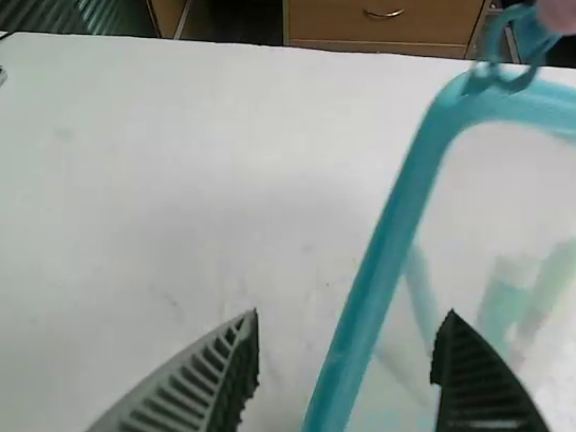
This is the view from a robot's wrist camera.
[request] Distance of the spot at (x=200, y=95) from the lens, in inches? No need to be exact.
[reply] about 16 inches
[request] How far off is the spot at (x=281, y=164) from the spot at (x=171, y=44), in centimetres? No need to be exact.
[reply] about 15 centimetres
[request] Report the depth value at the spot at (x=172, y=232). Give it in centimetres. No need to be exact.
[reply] about 34 centimetres
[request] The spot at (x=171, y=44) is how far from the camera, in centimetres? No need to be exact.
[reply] about 42 centimetres
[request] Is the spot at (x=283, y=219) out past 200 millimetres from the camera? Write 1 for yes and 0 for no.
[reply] 1
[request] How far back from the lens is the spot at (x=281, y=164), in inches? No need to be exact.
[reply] about 15 inches
